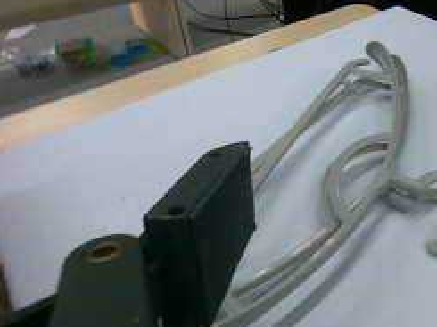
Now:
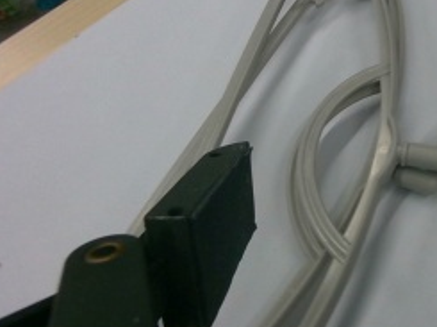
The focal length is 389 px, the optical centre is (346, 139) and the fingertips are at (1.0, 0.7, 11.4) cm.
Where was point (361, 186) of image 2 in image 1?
[365, 193]
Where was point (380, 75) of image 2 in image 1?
[389, 138]
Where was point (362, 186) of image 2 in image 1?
[366, 193]
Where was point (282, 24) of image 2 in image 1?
[333, 99]
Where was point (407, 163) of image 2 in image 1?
[396, 187]
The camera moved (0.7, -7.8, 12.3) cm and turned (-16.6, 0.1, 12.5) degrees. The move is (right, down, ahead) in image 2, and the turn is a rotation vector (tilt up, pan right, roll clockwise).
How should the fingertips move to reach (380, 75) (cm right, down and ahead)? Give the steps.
Same point in image 1: (389, 138)
Lens distortion: small
With the camera's turn undone = (389, 138) rotated by (16.6, -0.1, -12.5) degrees = (376, 13)
Disparity in y = 13 - 75 = -62 px
Pixels from centre = 13 - 139 = -126 px
Depth = (focal length * move down - pixels from centre * move ahead) / disparity = (389 * (-7.8) - (-126) * 12.3) / (-62) = (-3034.2 - (-1549.8)) / (-62) = -1484.4 / (-62) = 23.9 cm
Right of the camera = (x - centre x) * depth / focal length = (380 - 346) * 23.9 / 389 = 2.1 cm
Down from the camera = (y - centre y) * depth / focal length = (75 - 139) * 23.9 / 389 = -3.9 cm
Offset = (right, down, depth) - fingertips = (2.1, -3.9, 23.9) - (1.0, 0.7, 11.4) = (1.1, -4.6, 12.5) cm
Between the fingers? no
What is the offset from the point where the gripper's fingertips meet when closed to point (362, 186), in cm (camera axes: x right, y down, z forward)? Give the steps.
Same point in image 1: (366, 193)
Lens distortion: small
With the camera's turn undone = (366, 193) rotated by (16.6, -0.1, -12.5) degrees = (364, 75)
Disparity in y = 75 - 186 = -111 px
Pixels from centre = 75 - 139 = -64 px
Depth = (focal length * move down - pixels from centre * move ahead) / disparity = (389 * (-7.8) - (-64) * 12.3) / (-111) = (-3034.2 - (-787.2)) / (-111) = -2247 / (-111) = 20.2 cm
Right of the camera = (x - centre x) * depth / focal length = (362 - 346) * 20.2 / 389 = 0.8 cm
Down from the camera = (y - centre y) * depth / focal length = (186 - 139) * 20.2 / 389 = 2.4 cm
Offset = (right, down, depth) - fingertips = (0.8, 2.4, 20.2) - (1.0, 0.7, 11.4) = (-0.2, 1.7, 8.8) cm
Between the fingers? no
